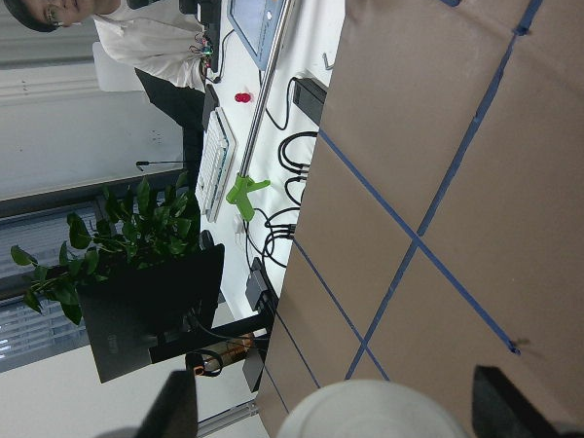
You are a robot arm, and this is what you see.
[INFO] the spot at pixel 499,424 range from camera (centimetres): 12.4
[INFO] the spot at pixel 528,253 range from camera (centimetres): 41.4
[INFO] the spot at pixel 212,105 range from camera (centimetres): 126.8
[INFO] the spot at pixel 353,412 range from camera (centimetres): 11.8
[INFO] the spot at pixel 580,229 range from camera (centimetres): 36.4
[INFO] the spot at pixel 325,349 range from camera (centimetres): 83.6
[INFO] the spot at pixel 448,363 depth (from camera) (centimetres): 54.6
